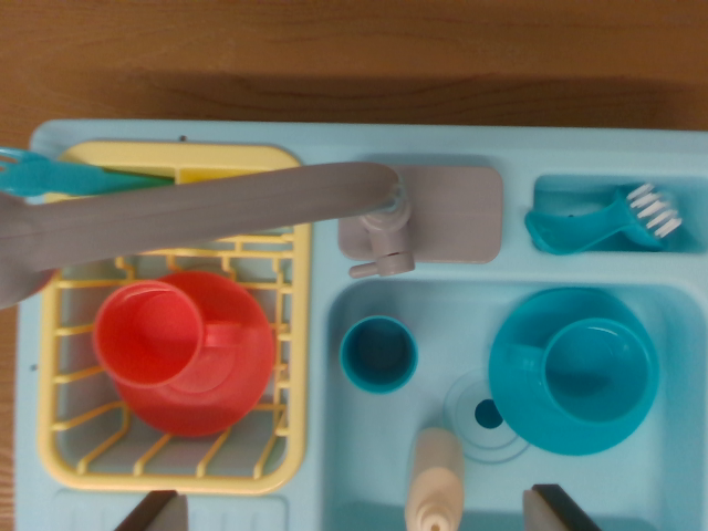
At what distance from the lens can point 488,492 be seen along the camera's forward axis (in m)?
0.42

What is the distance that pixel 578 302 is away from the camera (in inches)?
16.02

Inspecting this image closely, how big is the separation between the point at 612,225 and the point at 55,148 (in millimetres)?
306

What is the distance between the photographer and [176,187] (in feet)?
0.62

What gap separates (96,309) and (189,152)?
0.11 meters

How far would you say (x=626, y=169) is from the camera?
355 mm

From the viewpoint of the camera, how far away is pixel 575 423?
0.41 m

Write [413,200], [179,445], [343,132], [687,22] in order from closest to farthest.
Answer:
[413,200], [343,132], [179,445], [687,22]

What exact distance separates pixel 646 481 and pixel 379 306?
0.633 feet

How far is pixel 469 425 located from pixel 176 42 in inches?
12.80

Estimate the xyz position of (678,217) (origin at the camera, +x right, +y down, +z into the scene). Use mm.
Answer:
(178, -31, 381)

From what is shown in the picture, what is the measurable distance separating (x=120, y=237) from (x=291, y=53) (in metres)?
0.32

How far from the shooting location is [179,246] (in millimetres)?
191

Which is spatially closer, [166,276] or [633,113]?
[166,276]

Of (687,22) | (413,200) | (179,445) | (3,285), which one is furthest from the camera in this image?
(687,22)

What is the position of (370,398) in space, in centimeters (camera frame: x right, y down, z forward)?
(0.7, 7.8, 42.0)

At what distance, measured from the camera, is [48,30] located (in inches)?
18.82

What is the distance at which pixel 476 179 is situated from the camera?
0.34 meters

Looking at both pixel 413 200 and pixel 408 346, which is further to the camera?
pixel 408 346

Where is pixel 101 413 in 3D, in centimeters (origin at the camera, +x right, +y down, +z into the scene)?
(-15.1, 8.2, 39.9)

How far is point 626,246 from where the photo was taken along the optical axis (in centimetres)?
36.8

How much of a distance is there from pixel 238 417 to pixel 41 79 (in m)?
0.28

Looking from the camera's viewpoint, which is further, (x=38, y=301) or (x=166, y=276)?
(x=166, y=276)
